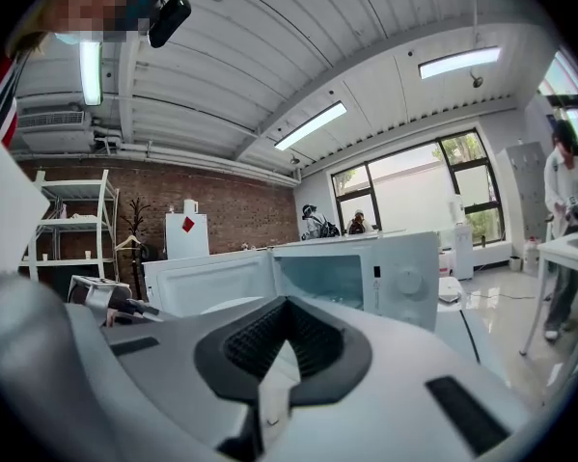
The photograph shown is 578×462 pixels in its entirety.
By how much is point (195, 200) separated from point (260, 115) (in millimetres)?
1649

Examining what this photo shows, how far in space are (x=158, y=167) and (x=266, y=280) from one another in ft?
8.537

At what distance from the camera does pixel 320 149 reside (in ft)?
8.850

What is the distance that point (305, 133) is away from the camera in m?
1.708

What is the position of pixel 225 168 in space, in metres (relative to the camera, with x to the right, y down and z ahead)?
(-1.116, -1.093, 2.295)

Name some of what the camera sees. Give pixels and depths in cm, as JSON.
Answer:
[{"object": "microwave", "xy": [403, 275], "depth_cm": 17.6}]

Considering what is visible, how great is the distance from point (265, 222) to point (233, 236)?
80.9cm

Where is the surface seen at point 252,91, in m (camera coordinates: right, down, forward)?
(-0.423, -1.616, 1.245)

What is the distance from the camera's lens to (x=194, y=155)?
1.781 meters

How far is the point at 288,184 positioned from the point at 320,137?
1.458 m

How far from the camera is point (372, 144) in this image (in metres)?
2.320

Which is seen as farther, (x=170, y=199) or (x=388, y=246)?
(x=170, y=199)

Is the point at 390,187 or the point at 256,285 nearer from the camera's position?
the point at 256,285

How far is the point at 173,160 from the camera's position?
5.557 ft

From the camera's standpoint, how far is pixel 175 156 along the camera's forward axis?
165.9 centimetres

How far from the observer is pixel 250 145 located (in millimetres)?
2054

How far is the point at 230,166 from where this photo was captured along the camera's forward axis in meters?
2.277

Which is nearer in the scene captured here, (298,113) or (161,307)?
(161,307)
